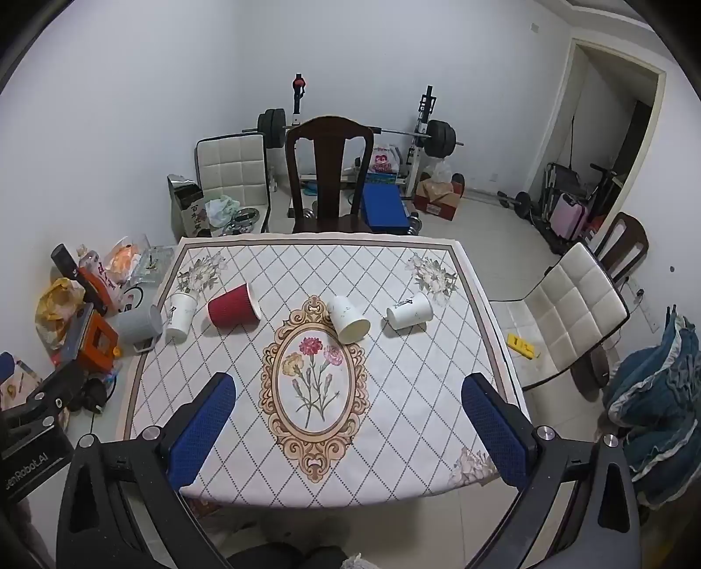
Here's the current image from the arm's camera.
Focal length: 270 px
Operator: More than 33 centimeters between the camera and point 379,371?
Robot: Yes.
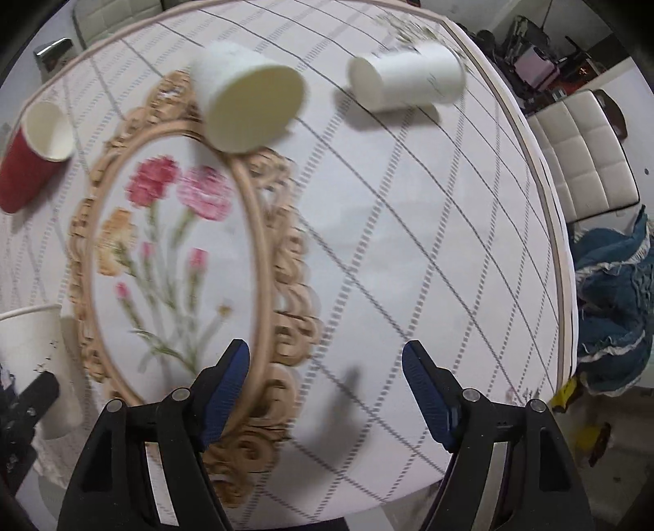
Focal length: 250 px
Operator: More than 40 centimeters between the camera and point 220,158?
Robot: No.
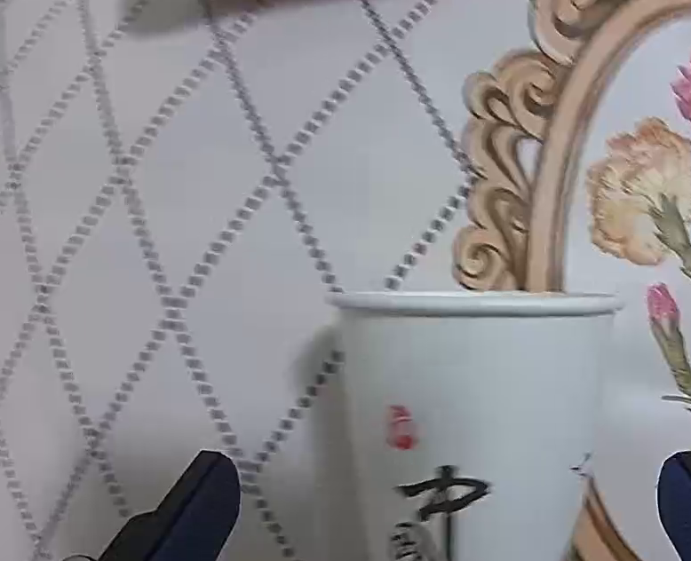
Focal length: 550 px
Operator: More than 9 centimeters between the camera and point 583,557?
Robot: Yes.
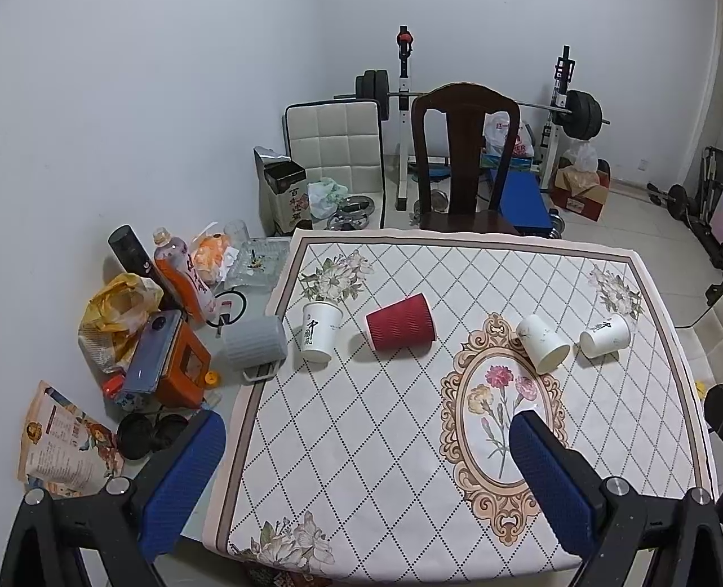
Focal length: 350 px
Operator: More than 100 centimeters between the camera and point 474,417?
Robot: No.
